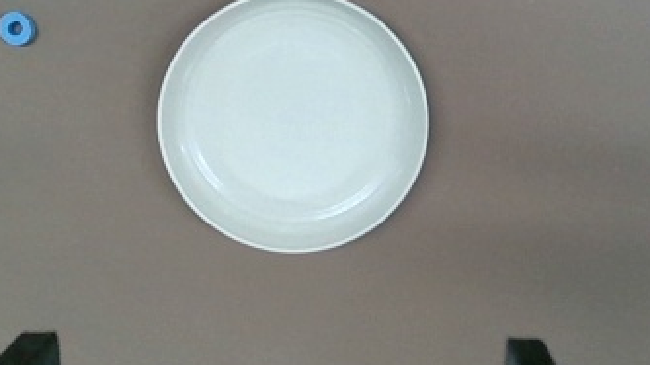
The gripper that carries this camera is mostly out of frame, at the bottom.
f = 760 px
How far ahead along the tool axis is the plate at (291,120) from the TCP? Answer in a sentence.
Depth-wise, along the approach, the plate at (291,120) lies in front of the fingers by 40.8 cm.

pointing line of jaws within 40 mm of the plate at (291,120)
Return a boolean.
true

